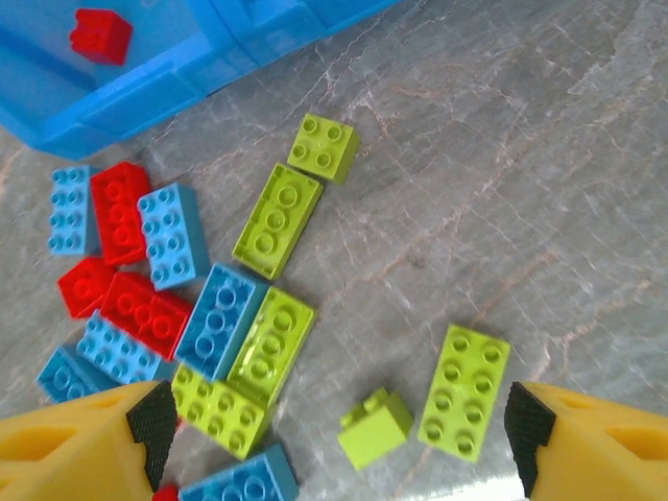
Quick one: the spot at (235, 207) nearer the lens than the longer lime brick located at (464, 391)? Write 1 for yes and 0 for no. 0
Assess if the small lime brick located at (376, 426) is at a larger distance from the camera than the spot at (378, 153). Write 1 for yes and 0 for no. 0
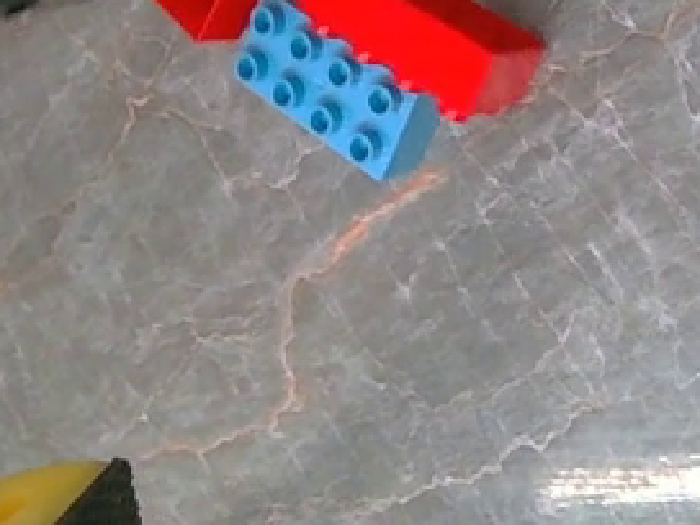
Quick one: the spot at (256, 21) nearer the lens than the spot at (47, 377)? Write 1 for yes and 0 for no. 1
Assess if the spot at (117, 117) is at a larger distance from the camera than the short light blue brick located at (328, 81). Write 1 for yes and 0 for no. 1
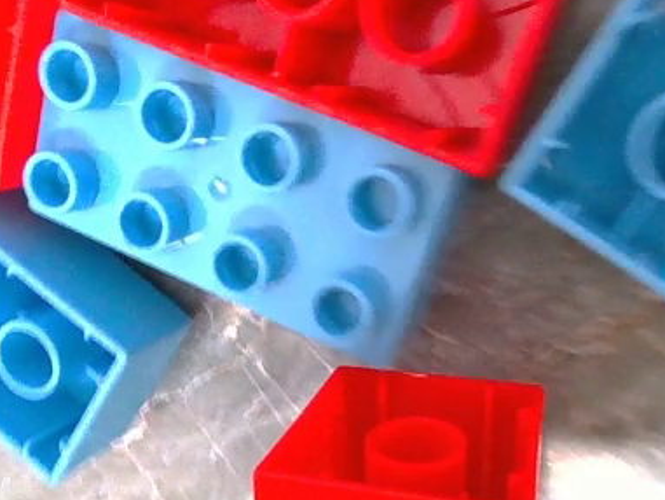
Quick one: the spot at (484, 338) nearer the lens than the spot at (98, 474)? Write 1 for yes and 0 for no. 1
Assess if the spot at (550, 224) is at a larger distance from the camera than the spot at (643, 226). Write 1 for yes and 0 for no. 1
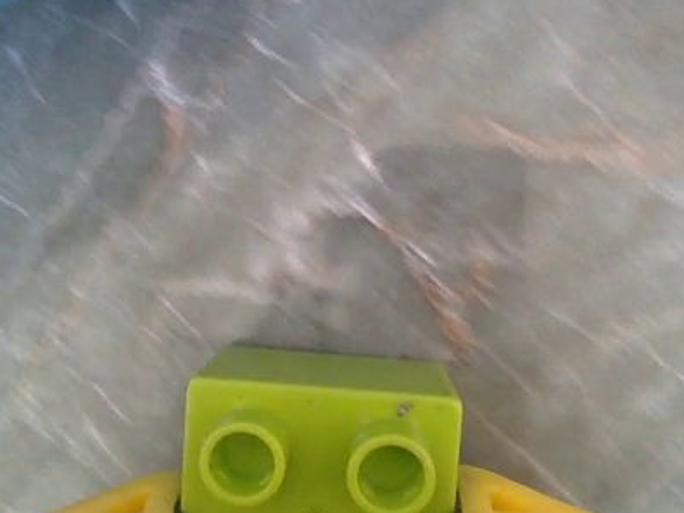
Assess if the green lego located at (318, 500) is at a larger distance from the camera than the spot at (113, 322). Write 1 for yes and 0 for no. 0
